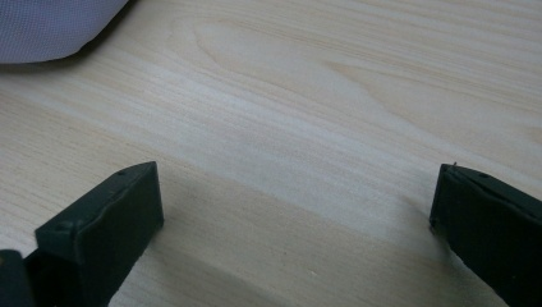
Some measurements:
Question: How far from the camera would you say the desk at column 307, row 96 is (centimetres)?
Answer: 12.2

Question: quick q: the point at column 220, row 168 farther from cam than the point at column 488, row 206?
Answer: Yep.

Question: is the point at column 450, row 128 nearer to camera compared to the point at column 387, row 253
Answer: Nope.

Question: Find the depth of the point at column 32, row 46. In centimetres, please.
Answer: 11.4

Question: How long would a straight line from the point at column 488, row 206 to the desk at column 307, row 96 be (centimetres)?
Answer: 7.7

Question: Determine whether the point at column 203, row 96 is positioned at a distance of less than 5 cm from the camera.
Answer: Nope.

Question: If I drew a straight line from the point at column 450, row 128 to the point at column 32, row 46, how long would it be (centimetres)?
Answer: 17.6

